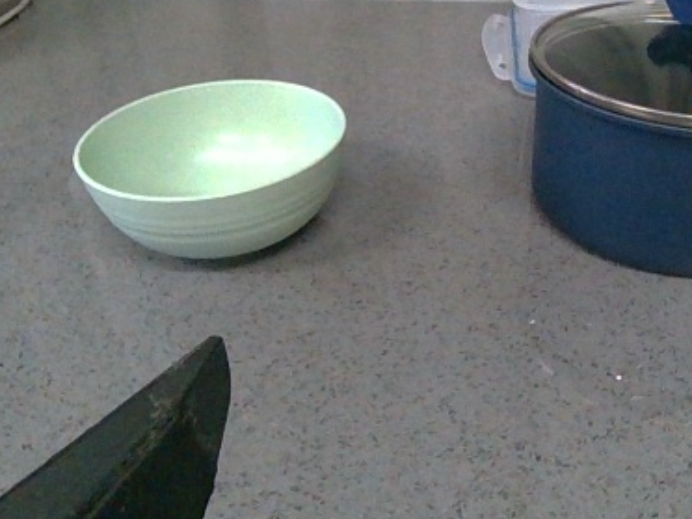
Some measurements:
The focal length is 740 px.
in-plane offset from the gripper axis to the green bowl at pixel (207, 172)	Left by 15.2cm, down by 13.2cm.
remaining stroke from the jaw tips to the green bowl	29.5cm.
